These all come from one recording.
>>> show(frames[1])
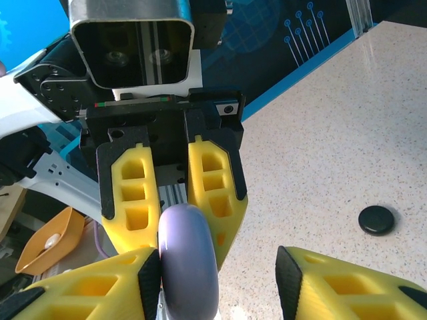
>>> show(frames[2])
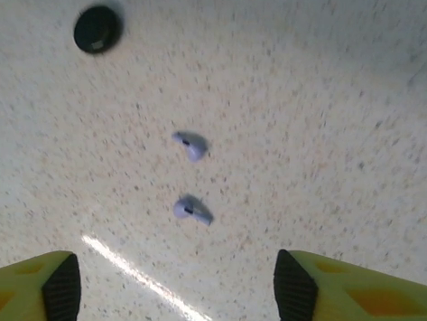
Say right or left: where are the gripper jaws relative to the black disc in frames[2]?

right

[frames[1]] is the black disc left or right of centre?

right

